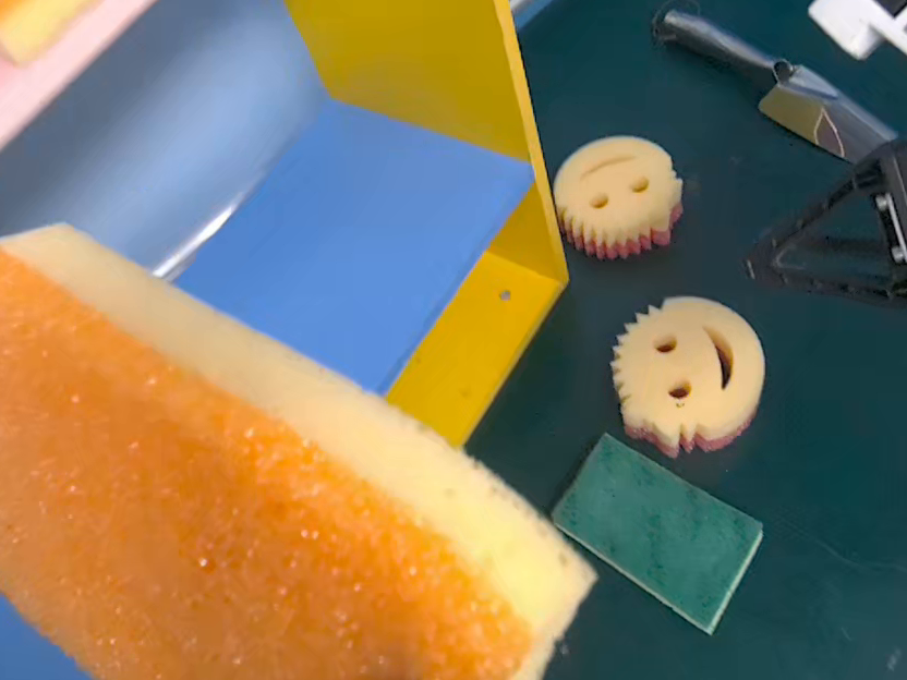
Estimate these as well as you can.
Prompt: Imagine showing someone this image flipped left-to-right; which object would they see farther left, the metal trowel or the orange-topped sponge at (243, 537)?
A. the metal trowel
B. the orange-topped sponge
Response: A

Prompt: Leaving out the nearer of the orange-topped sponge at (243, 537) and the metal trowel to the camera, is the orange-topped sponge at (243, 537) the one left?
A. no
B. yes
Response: A

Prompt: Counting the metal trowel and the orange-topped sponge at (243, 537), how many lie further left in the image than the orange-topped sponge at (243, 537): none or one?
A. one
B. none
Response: B

